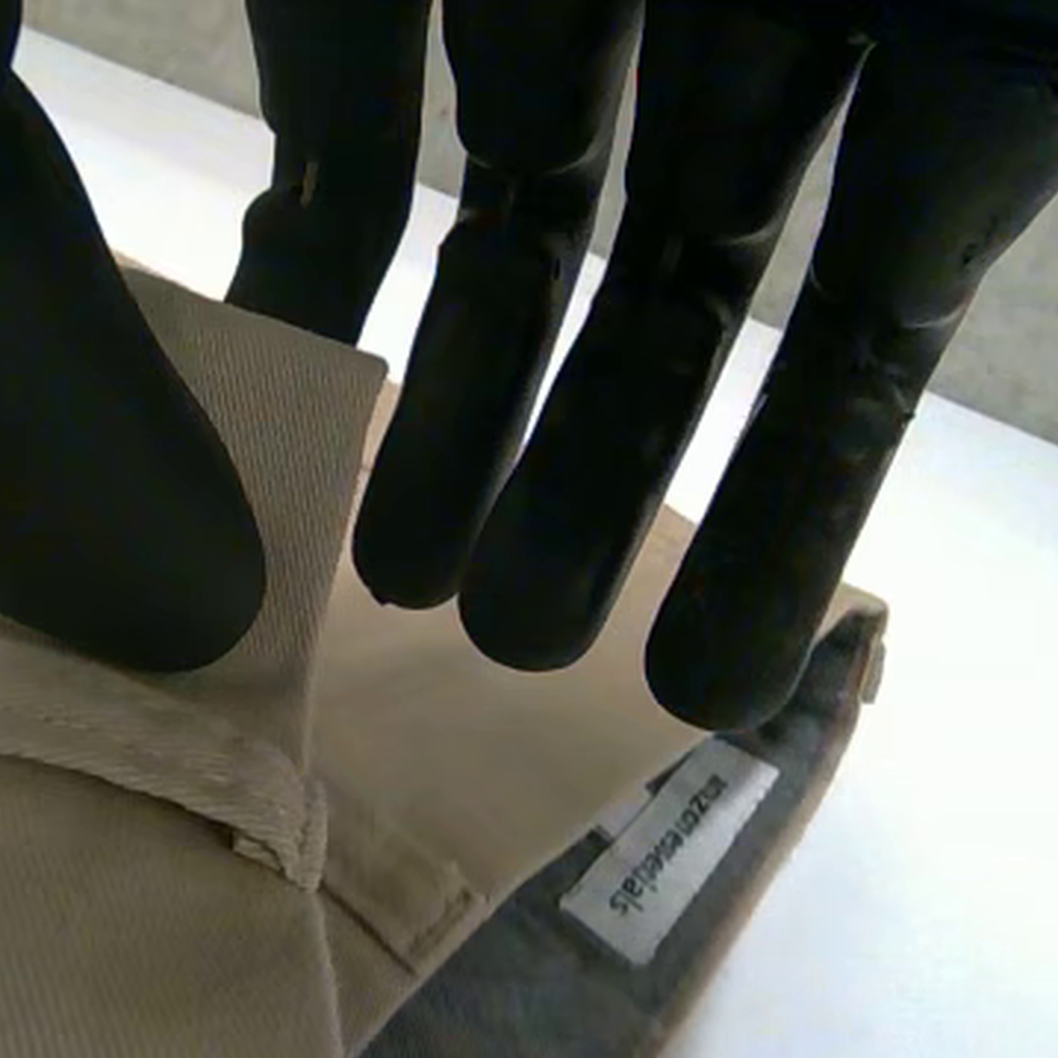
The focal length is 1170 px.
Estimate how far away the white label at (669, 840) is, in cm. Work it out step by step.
Physical size ≈ 1.7 cm
Endpoints: (637, 817), (711, 871)
Size in pixels = sqrt((711 - 637)^2 + (871 - 817)^2) = 92 px
Depth = focal length * physical size / size in pixels = 1170 * 1.7 / 92 = 21.6 cm
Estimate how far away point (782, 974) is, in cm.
20.2
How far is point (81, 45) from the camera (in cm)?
72.5
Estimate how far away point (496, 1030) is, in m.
0.18
